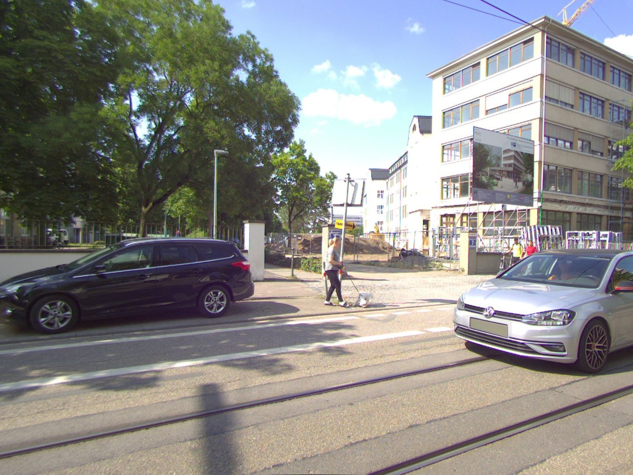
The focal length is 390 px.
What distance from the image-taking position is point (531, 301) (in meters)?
4.90

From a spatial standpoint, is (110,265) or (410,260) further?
(410,260)

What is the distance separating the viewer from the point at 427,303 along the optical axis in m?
9.91

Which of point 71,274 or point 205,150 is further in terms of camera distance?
point 205,150

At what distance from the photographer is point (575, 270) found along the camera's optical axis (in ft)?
21.8

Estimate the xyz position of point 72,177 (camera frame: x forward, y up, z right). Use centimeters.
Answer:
(1667, 247, -1044)

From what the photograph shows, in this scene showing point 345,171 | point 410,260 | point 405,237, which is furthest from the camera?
point 405,237

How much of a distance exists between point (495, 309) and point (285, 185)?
3869cm

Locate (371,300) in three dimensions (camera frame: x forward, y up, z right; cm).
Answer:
(978, -152, 138)

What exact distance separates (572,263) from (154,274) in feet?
24.0

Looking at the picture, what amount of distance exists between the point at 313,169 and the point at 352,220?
1394 inches

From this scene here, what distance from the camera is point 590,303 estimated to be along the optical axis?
4729mm

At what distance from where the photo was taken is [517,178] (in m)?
20.9

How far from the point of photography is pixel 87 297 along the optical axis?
655 cm

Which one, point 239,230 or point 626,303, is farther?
point 239,230

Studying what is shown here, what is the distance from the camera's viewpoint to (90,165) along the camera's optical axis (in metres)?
15.6

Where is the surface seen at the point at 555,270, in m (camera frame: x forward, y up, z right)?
(6.98, -0.56, 4.27)

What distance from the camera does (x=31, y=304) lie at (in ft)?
19.8

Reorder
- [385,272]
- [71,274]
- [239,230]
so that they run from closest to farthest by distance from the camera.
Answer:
[71,274] → [239,230] → [385,272]

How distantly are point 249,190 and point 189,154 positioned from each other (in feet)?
10.1

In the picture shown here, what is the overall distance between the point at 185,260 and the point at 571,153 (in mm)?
42949

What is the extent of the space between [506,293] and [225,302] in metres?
5.11

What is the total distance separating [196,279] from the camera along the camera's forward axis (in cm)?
758
